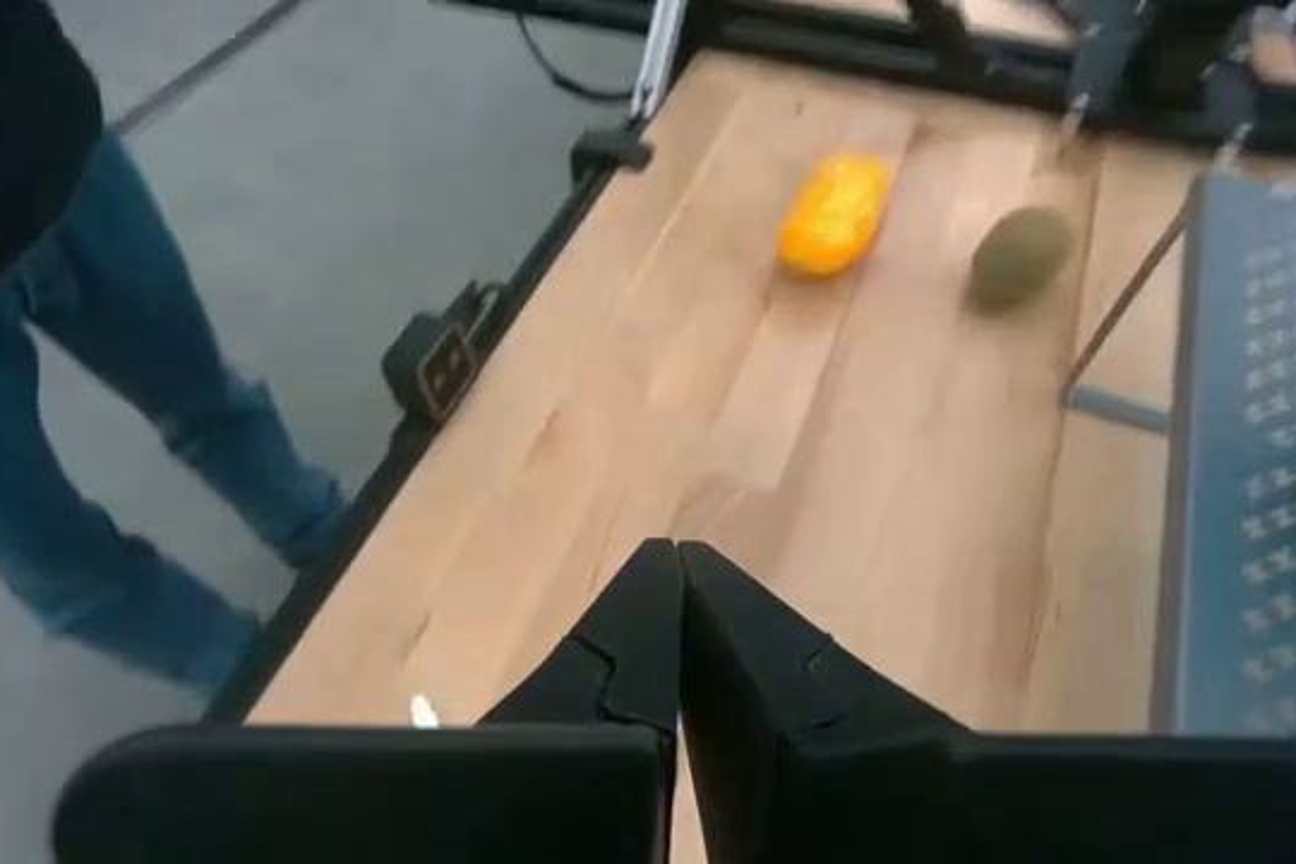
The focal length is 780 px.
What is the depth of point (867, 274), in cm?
51.5
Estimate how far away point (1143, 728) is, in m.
0.35
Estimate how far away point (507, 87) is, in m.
2.10
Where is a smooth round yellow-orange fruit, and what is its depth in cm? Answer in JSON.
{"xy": [829, 226], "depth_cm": 47.9}
